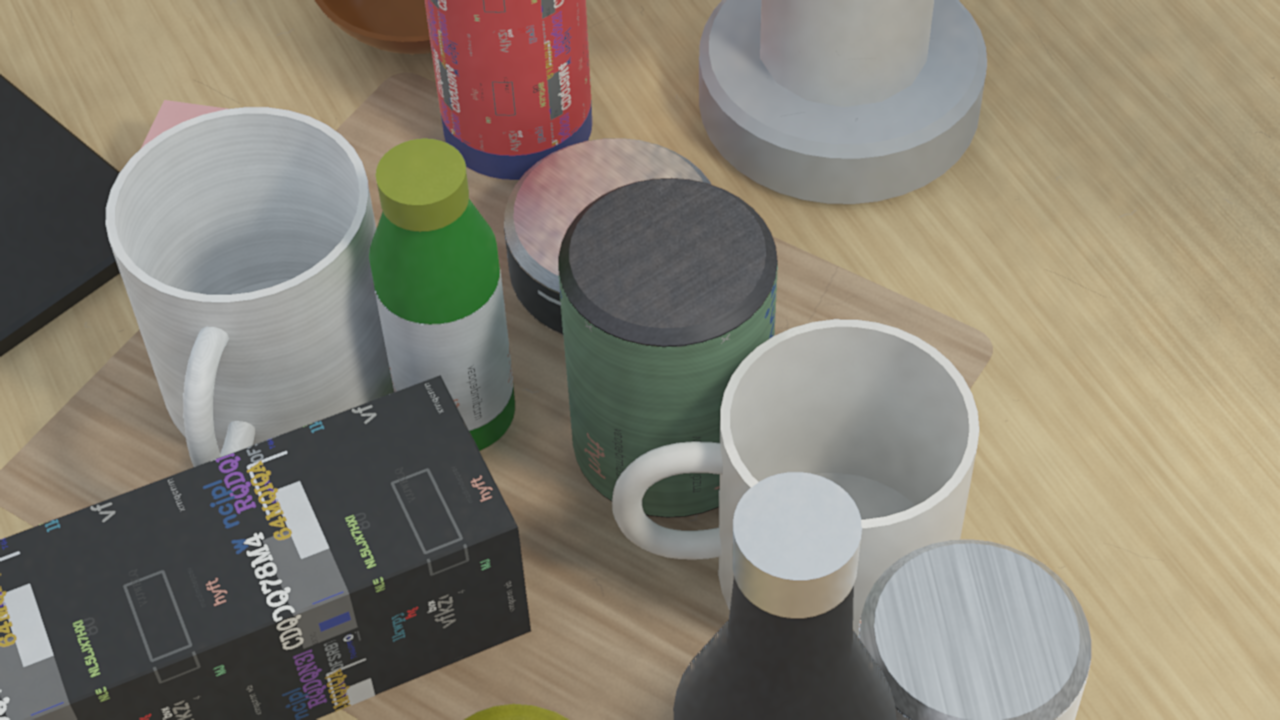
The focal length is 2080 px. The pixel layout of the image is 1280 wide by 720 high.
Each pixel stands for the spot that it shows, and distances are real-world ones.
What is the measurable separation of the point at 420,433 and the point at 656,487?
9.2cm

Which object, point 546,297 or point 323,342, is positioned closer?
point 323,342

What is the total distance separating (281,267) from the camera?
82.6cm

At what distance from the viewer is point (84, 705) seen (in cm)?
64.8

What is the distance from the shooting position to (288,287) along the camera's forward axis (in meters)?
0.707

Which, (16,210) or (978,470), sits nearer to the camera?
(978,470)

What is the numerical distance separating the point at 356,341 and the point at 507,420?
0.225 ft

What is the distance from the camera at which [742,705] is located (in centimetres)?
52.6

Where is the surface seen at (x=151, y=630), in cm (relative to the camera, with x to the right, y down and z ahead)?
(-15.5, 8.6, 65.9)

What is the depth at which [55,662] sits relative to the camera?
25.71 inches

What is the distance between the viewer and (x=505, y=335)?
755 millimetres

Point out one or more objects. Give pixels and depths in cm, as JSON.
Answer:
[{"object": "can", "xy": [660, 326], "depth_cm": 67.7}, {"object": "bottle", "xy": [441, 286], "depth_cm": 70.7}]

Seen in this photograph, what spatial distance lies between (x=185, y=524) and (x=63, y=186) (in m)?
0.230

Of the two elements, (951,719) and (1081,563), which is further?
(1081,563)

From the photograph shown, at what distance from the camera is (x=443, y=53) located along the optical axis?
826 mm

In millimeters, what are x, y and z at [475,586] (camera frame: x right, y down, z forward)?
(-55, 76, 696)

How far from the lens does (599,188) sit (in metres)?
0.816

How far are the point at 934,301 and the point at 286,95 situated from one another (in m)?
0.295
